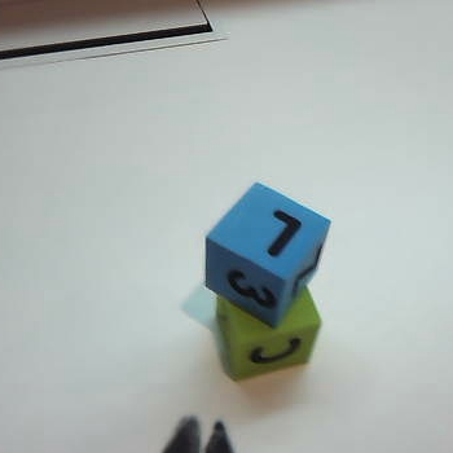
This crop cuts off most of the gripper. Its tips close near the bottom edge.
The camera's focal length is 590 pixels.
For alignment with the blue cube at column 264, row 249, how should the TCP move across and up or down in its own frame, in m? Shift 0.009 m right and 0.087 m down.
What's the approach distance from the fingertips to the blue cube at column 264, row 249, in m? Around 0.193 m to go.
